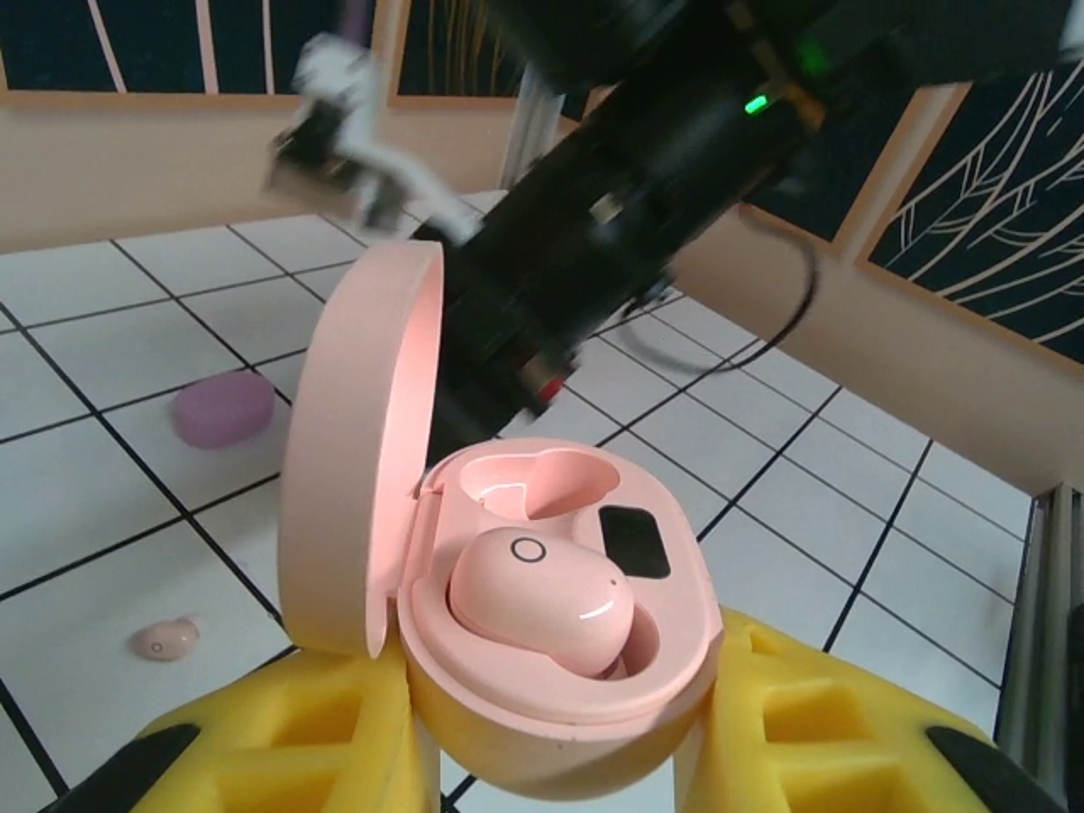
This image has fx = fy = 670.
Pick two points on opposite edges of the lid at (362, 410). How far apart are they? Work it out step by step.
Physical span ≈ 4.8 cm
Edge pixels: (323, 647), (390, 242)
Span in pixels = √((390 - 323)² + (647 - 242)²) = 411 px
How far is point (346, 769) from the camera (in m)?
0.057
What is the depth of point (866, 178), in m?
0.692
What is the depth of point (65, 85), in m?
0.472
